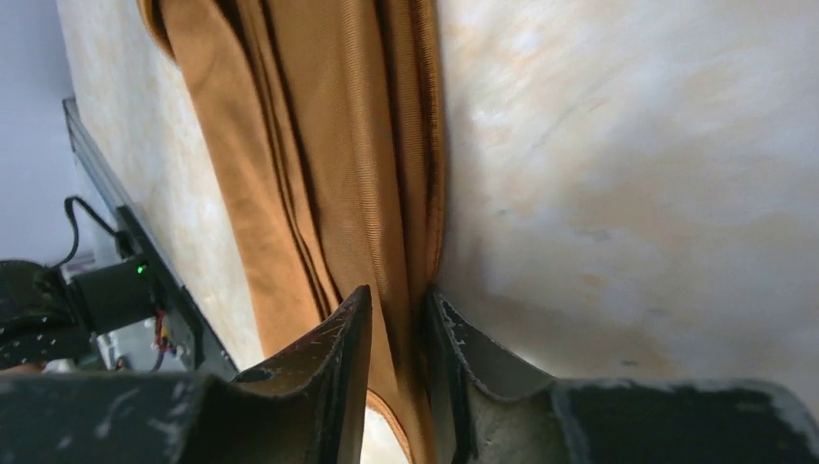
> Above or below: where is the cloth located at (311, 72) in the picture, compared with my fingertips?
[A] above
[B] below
[A]
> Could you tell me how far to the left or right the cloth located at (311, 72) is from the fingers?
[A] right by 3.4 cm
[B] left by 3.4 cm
[B]
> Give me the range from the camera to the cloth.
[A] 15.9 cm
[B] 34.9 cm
[A]
